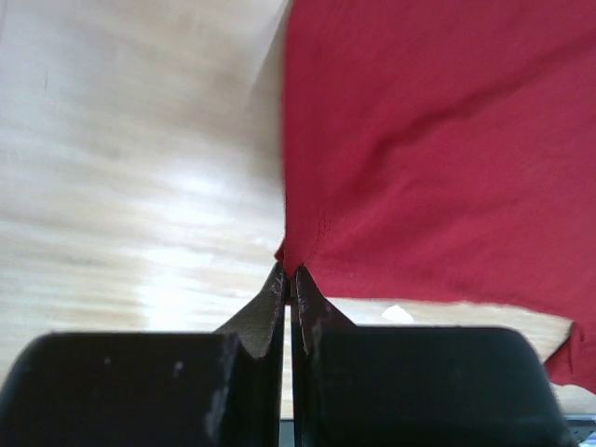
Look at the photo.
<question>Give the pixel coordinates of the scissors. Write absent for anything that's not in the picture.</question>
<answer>absent</answer>
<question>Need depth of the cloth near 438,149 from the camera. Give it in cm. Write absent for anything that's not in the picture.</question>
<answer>About 20.6 centimetres.</answer>
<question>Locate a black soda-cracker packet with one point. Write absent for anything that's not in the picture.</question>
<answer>absent</answer>
